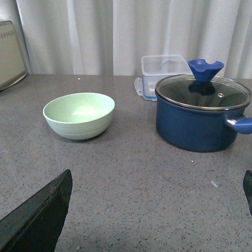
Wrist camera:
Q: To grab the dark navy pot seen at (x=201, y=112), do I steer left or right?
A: My answer: right.
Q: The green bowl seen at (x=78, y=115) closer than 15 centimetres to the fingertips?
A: No
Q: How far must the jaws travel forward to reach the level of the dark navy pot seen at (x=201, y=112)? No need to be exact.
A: Something like 0.21 metres.
